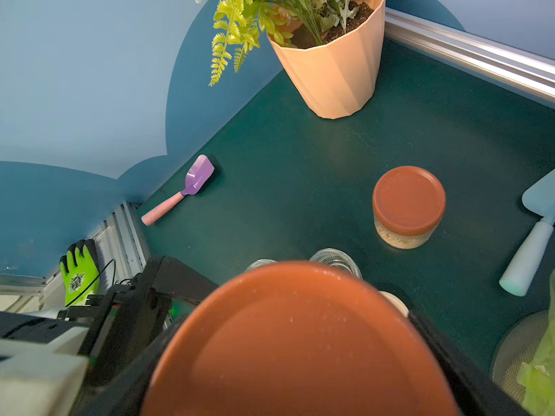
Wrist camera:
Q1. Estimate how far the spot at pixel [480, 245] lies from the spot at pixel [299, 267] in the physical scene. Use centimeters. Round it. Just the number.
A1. 38

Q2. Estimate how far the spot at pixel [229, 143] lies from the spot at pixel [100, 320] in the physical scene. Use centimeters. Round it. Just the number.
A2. 51

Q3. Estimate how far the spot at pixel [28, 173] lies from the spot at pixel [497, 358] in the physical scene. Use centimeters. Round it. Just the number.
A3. 85

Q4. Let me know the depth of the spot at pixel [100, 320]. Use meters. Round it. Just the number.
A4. 0.13

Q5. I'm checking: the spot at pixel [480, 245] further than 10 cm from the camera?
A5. yes

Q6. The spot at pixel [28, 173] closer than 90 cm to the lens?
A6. yes

